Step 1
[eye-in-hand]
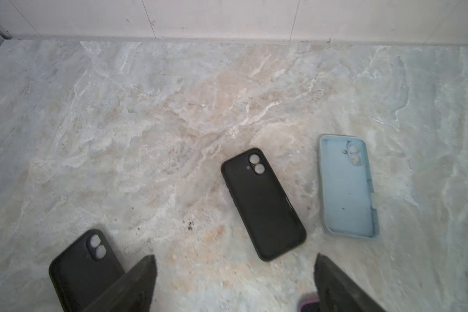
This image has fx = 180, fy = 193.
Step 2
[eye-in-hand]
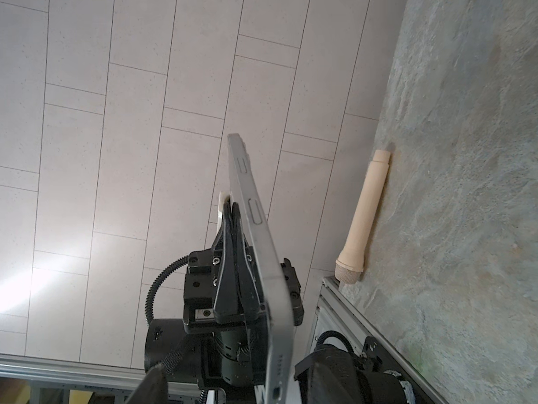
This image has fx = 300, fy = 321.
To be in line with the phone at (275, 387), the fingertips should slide 0.7 in right.
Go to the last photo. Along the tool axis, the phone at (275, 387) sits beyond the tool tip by 0.3 in.
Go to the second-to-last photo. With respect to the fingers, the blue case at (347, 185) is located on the right.
